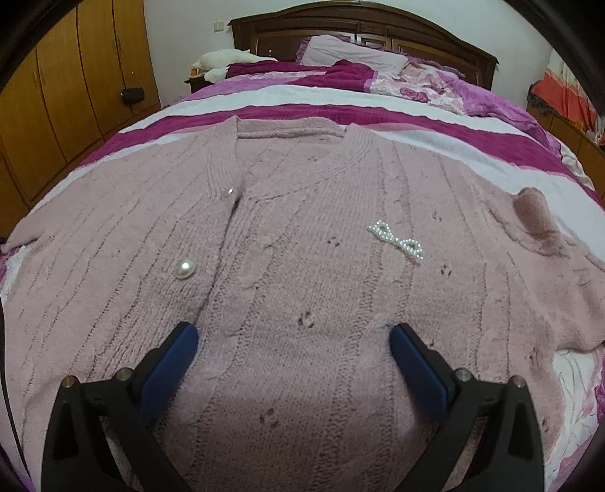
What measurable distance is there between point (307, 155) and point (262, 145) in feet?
0.183

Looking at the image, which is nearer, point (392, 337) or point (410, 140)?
point (392, 337)

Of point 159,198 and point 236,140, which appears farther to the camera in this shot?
point 236,140

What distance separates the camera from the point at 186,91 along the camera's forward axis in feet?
5.169

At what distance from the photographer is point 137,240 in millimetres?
139

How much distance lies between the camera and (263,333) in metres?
0.099

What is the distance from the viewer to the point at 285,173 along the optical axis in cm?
18.3

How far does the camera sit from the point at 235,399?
3.09 inches

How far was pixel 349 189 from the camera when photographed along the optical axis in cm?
16.5

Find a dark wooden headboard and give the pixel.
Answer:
(362, 28)

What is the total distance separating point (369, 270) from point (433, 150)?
211mm

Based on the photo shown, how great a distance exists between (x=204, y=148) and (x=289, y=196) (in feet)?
0.487

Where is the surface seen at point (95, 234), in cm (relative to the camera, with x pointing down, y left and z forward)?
(-2.2, 17.4, 14.9)

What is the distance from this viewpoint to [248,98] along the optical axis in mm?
468

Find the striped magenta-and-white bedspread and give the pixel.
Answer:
[377, 114]

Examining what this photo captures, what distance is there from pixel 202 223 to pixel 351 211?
99 millimetres

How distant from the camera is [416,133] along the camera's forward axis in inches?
9.08

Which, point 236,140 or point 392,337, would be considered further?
point 236,140

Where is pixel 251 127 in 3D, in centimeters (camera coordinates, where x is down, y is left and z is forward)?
(-16.2, 5.1, 25.1)
